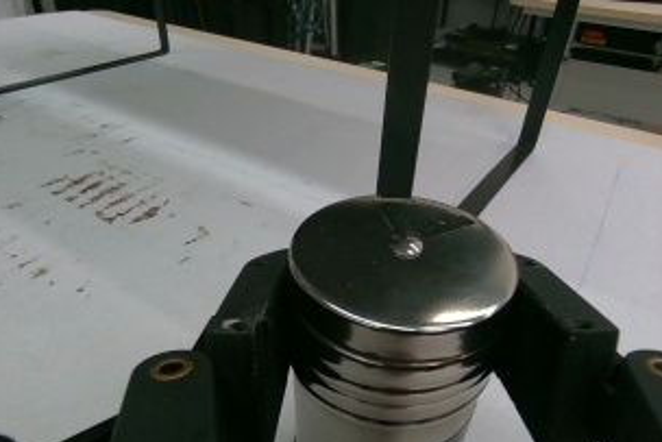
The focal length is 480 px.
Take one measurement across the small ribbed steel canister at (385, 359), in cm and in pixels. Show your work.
True span ≈ 3.0 cm
Edge pixels: (292, 359), (486, 359)
Span in the image = 486 - 292 = 194 px
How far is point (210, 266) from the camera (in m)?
0.20
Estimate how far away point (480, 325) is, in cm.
6.3
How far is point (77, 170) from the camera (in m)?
0.26
